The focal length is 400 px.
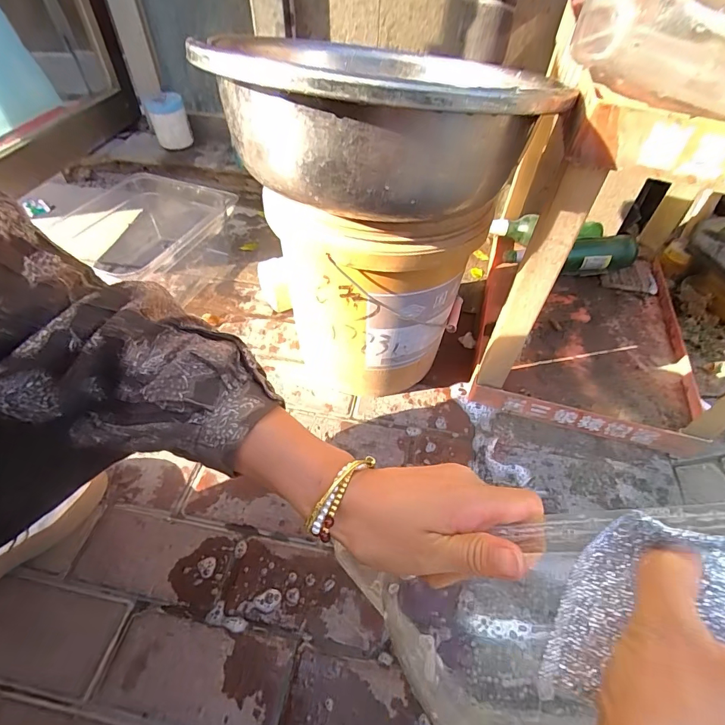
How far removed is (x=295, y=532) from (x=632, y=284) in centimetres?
83.6

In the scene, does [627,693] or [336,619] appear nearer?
[627,693]

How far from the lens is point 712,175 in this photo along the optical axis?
1.165 feet

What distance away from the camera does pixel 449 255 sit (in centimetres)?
47.5

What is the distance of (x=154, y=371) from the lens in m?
0.258

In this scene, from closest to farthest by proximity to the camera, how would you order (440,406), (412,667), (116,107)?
(412,667)
(440,406)
(116,107)

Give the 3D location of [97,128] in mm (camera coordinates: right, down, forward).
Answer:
(-743, -655, 1131)

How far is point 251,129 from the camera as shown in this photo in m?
0.372

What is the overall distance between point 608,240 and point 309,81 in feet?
2.675

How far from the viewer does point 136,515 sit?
548 millimetres

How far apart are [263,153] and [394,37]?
0.605 meters

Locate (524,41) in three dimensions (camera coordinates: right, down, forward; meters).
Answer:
(0.303, -0.602, 0.756)

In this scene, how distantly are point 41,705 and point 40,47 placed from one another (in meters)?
1.761

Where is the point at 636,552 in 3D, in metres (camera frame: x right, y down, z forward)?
(0.135, 0.094, 0.199)

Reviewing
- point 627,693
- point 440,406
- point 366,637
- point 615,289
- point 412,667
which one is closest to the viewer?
point 627,693

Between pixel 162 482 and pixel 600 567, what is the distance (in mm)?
554

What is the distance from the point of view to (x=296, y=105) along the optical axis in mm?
325

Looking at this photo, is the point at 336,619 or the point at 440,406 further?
the point at 440,406

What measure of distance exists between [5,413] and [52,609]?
0.368 metres

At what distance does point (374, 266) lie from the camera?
460 mm

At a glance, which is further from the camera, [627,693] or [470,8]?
[470,8]

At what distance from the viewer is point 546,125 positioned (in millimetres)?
756

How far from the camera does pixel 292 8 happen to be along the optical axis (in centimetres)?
76.1
